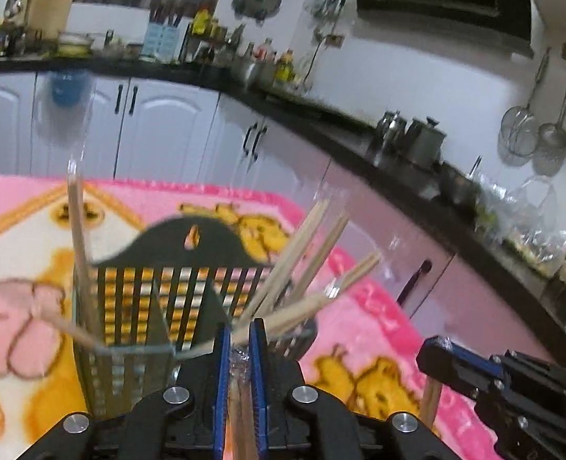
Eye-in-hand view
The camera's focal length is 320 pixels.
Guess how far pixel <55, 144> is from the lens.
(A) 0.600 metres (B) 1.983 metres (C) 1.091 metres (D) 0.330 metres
(C) 1.091 metres
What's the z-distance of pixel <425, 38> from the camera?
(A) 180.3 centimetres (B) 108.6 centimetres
(B) 108.6 centimetres
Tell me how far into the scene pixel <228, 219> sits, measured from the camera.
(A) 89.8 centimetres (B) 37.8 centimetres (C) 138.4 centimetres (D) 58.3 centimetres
(D) 58.3 centimetres
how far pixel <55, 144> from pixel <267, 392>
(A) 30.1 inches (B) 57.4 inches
(B) 57.4 inches
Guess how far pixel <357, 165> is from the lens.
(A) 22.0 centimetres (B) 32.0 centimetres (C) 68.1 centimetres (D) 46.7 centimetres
(C) 68.1 centimetres
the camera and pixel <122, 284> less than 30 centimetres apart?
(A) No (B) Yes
(B) Yes
